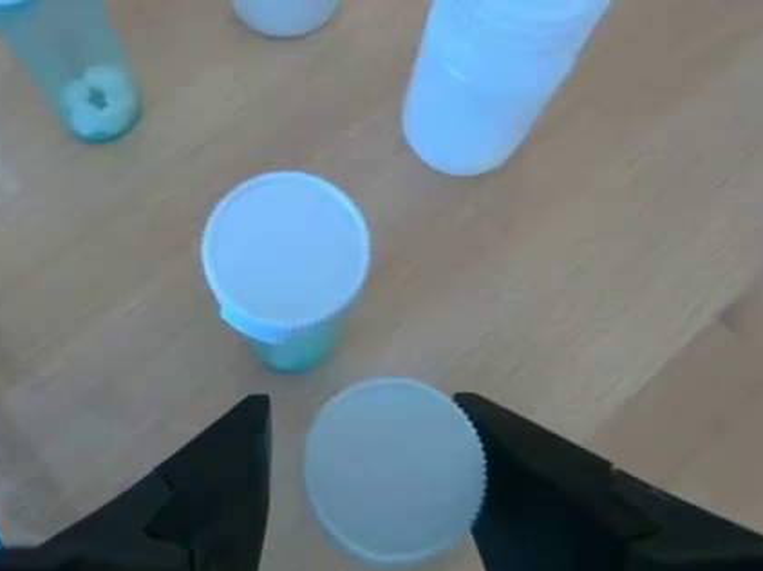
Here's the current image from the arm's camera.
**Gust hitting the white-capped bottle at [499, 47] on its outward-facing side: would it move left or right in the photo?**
Left.

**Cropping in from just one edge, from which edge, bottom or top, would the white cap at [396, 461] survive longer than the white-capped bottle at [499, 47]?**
Top.

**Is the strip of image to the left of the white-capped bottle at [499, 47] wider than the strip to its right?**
Yes.

